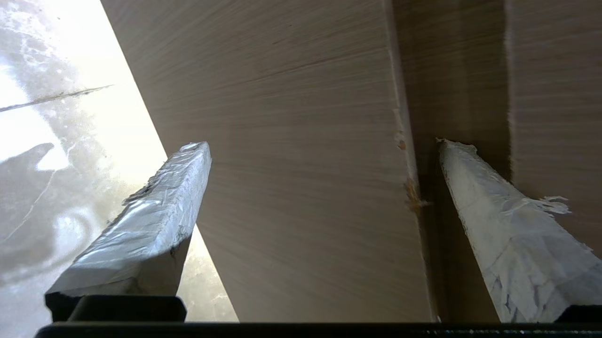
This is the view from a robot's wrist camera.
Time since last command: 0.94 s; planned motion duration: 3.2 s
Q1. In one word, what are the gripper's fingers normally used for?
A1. Grasping

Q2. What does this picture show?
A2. Two tape-wrapped gripper fingers are spread apart in front of a brown wood-grain surface with a groove in it, with a pale, shiny floor on the left.

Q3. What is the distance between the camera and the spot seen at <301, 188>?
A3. about 6.7 inches

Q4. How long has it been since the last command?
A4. 0.94 s

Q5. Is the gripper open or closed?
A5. Open, fingers wide apart

